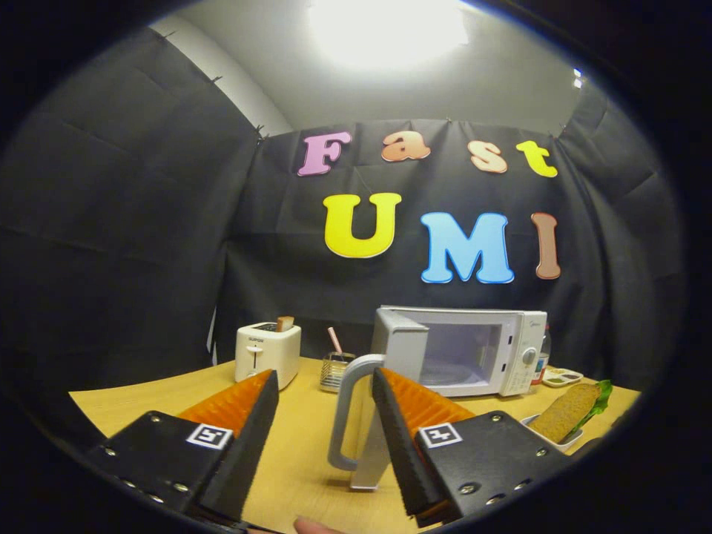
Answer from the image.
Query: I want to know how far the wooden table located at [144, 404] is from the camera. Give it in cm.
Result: 22 centimetres
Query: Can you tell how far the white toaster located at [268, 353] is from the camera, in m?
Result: 0.46 metres
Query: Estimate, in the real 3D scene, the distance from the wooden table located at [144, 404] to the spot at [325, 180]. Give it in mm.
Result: 1103 millimetres
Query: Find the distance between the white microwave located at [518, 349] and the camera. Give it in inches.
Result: 16 inches
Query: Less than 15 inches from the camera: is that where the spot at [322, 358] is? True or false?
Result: False
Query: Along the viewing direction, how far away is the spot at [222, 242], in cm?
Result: 96 centimetres
